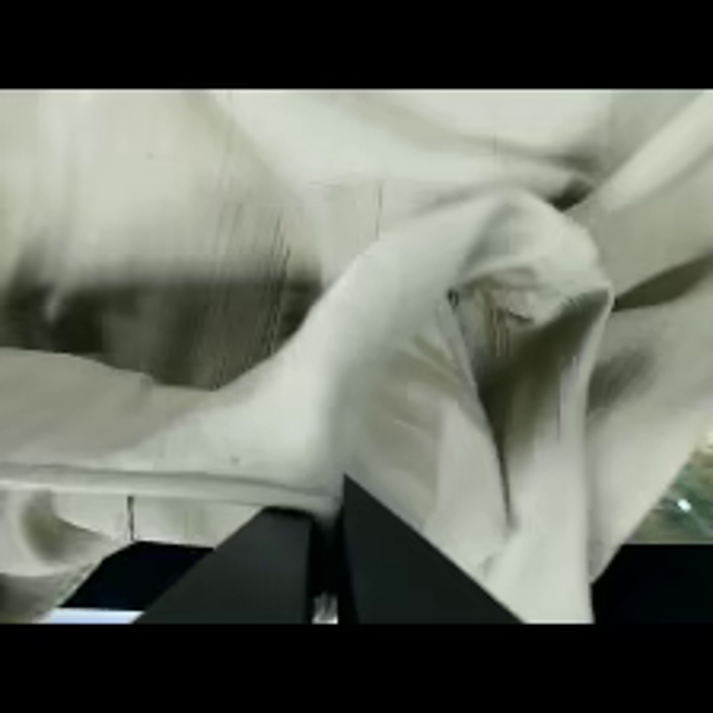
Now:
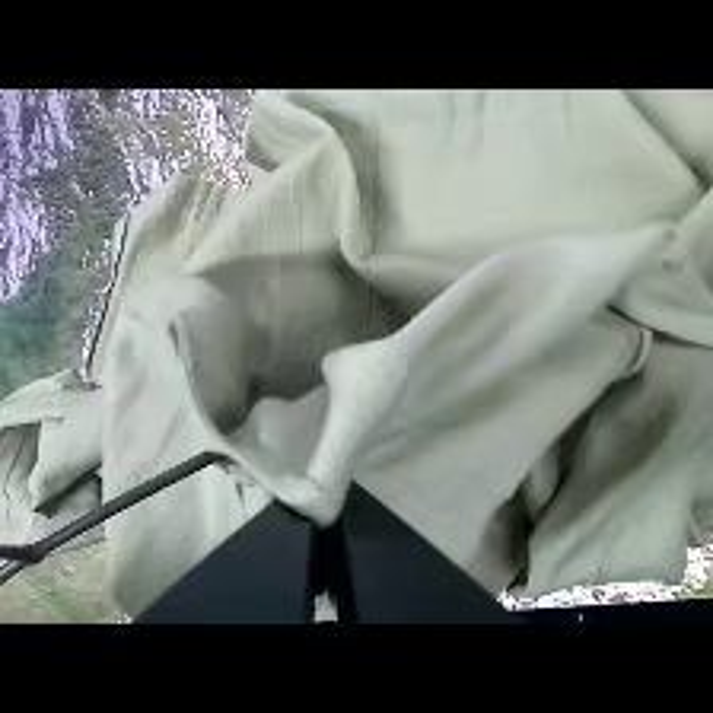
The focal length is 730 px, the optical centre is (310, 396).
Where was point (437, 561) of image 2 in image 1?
on the gripper
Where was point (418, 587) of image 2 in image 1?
on the gripper
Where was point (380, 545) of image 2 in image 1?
on the gripper
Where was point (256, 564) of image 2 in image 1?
on the gripper
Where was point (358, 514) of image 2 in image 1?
on the gripper
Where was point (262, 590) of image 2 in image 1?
on the gripper
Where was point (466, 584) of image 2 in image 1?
on the gripper
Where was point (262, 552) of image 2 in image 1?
on the gripper
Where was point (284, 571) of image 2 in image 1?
on the gripper
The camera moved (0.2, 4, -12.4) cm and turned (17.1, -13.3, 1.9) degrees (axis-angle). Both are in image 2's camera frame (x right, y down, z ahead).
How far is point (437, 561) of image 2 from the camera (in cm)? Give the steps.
Same point in image 1: it moves with the camera, so can't triangulate
Depth by eye ≈ 11.6 cm
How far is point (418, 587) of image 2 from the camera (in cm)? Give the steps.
Same point in image 1: it moves with the camera, so can't triangulate
Depth by eye ≈ 10.7 cm
